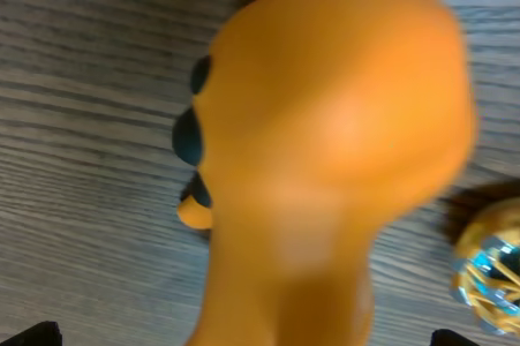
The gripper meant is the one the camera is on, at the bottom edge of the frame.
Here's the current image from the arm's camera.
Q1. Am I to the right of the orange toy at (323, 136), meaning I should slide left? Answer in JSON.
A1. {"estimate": false}

